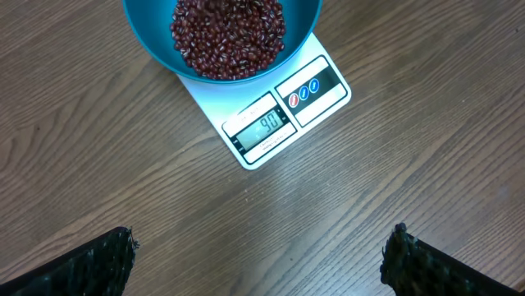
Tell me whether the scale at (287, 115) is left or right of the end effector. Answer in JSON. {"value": "right"}
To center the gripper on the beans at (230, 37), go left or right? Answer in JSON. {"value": "left"}
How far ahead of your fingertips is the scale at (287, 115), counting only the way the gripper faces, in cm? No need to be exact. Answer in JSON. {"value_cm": 22}
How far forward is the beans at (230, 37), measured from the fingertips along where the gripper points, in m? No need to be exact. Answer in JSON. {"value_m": 0.22}
